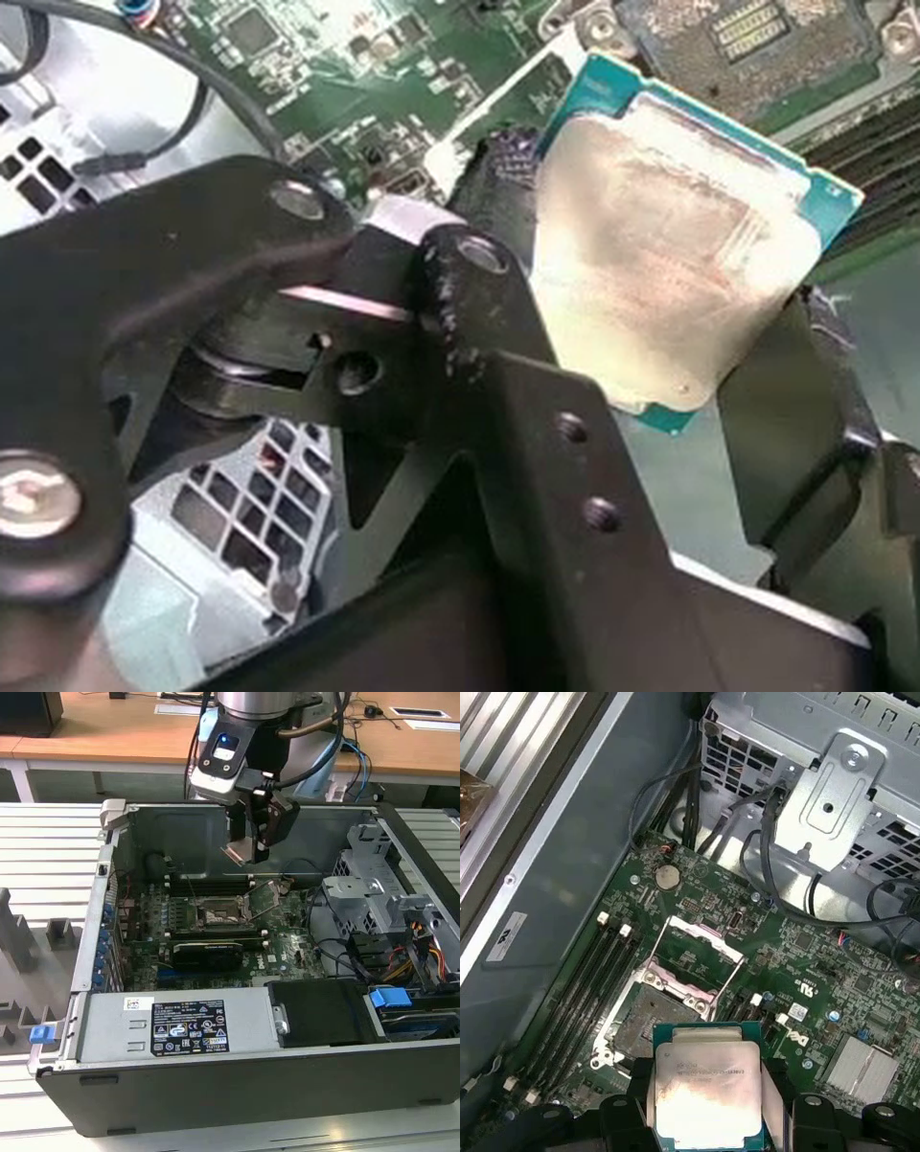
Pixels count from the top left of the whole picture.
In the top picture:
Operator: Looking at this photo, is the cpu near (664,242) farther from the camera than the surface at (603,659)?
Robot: yes
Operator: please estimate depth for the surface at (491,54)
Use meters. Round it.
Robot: 0.29 m
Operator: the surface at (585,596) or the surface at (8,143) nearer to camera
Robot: the surface at (585,596)
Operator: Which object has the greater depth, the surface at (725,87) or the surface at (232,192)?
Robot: the surface at (725,87)
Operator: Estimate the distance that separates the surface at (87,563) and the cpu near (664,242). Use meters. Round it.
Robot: 0.09 m
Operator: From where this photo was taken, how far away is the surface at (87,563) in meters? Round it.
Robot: 0.06 m
